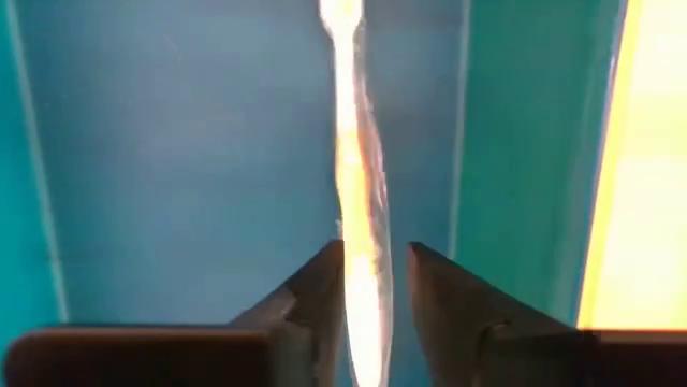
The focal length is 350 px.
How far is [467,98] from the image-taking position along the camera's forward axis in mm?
140

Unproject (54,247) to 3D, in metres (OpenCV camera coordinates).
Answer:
(-0.119, 0.022, 0.141)

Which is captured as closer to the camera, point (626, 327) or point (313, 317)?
point (313, 317)

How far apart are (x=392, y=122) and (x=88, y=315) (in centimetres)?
15.4

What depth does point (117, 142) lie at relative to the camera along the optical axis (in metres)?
0.136

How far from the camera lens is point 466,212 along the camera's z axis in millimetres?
147

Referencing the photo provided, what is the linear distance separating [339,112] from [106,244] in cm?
11.1

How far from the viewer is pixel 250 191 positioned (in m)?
0.143

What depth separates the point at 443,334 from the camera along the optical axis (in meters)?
0.077

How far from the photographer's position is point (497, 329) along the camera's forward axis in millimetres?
58

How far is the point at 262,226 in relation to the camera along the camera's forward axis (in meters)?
0.147

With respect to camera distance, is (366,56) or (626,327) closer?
(366,56)

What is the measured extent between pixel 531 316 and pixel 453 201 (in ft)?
0.299

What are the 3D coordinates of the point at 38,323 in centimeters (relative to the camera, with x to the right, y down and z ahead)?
(-12.4, 5.2, 14.0)

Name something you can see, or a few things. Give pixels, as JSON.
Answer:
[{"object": "wrapped toothbrush", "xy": [360, 216]}]

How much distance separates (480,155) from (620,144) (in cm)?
6.8

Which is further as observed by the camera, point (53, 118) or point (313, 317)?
point (53, 118)

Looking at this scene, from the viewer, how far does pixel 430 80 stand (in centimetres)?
13.9
